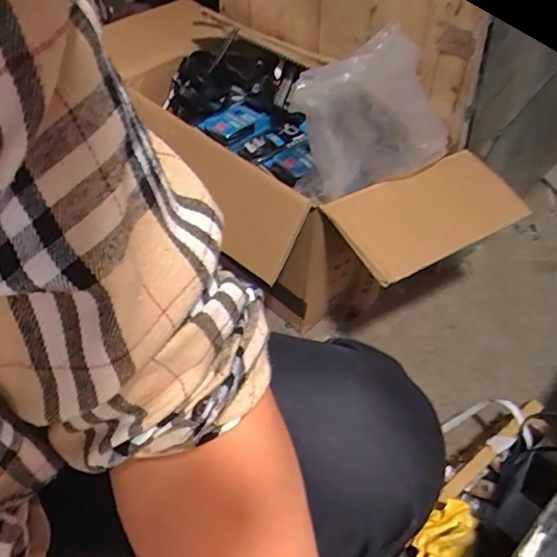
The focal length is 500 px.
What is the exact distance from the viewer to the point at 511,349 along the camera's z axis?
34.40 inches

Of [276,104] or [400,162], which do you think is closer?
[400,162]

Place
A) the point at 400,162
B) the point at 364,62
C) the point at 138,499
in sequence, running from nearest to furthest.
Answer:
the point at 138,499 → the point at 364,62 → the point at 400,162

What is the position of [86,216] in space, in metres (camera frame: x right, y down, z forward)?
(-0.060, -0.020, 0.156)

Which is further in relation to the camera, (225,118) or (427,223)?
(225,118)

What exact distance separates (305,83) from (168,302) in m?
0.402

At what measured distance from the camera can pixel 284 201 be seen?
653 millimetres

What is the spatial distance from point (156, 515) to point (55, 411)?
0.261 ft

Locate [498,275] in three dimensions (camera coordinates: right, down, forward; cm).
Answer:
(45.2, -0.6, 102.2)

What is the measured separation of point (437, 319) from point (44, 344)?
2.734 feet

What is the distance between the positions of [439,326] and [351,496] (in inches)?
26.94

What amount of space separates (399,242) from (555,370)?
45.4cm

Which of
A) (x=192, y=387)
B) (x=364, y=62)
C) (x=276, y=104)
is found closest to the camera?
(x=192, y=387)

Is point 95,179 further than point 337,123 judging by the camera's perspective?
No

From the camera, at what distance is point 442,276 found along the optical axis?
0.979 metres

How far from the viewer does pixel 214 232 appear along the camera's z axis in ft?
0.697

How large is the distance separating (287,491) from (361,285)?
590mm

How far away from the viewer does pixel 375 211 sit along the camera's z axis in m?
0.612

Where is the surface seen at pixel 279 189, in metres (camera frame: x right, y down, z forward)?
(0.001, -0.116, 0.649)

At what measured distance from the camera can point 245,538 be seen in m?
0.221

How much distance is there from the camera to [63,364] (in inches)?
6.87

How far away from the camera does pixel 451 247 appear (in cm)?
56.9

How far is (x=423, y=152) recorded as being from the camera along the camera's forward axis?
0.646 m
